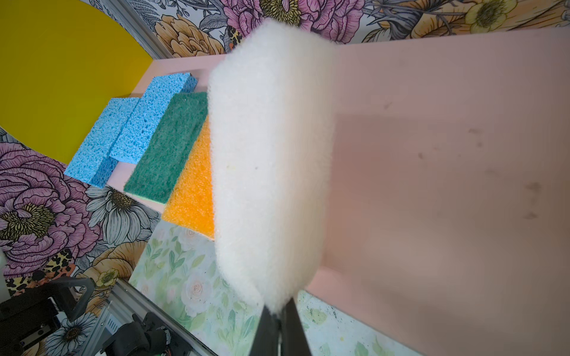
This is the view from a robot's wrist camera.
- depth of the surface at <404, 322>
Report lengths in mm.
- 102mm
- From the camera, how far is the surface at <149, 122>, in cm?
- 24cm
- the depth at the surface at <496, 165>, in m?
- 0.11m
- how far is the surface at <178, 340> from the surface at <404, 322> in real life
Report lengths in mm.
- 665mm
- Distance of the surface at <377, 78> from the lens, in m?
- 0.16m
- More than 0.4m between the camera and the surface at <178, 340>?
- yes
